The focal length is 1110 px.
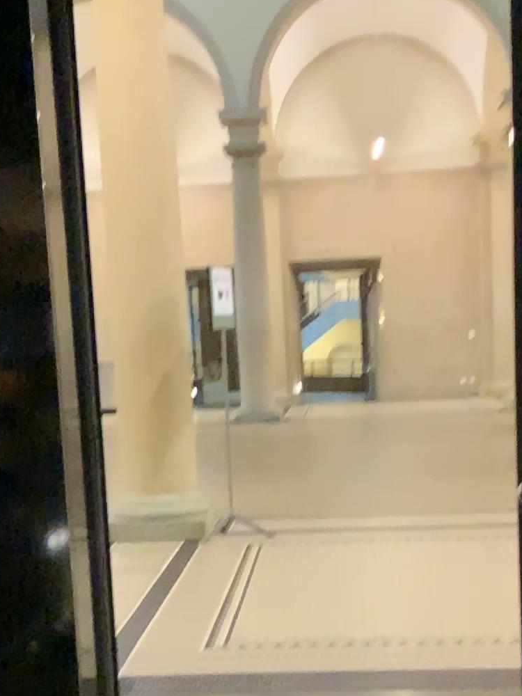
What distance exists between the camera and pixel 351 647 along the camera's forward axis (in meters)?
4.51

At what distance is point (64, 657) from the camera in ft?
10.5

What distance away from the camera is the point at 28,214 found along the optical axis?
126 inches

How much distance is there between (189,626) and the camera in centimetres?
483

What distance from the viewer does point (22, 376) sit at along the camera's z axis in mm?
3194

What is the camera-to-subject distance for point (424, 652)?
4.42m
